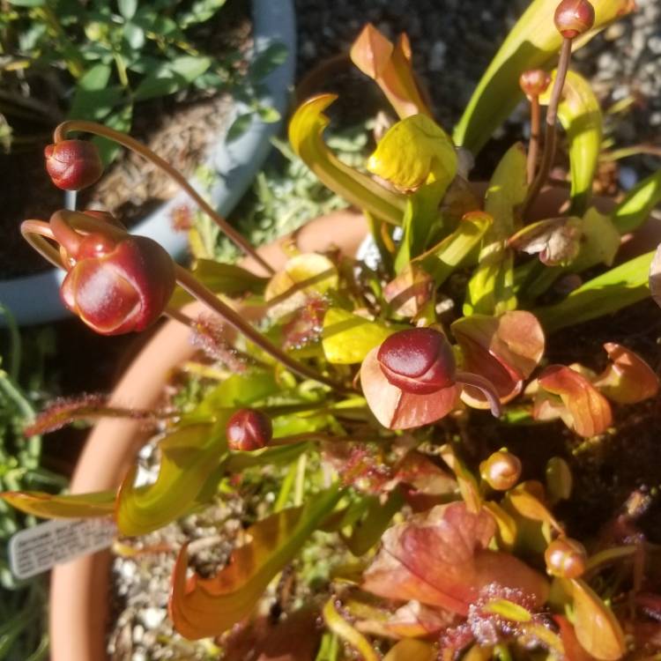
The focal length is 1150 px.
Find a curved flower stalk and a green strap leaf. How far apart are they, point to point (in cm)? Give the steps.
Curved flower stalk: at (129, 279), depth ≈ 35.9 cm
Green strap leaf: at (495, 238), depth ≈ 52.8 cm
Gap in the image plane ≈ 14.1 cm
Depth gap = 52.8 - 35.9 = 16.9 cm
Straight-line distance = √(gap in the image plane² + depth gap²) = √(14.1² + 16.9²) = 22.0 cm
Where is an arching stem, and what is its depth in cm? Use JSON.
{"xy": [167, 169], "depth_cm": 48.7}
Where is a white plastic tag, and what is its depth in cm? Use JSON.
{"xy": [57, 544], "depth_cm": 57.3}
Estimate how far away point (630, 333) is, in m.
0.610
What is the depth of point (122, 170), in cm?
74.7
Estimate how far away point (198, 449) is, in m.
0.519
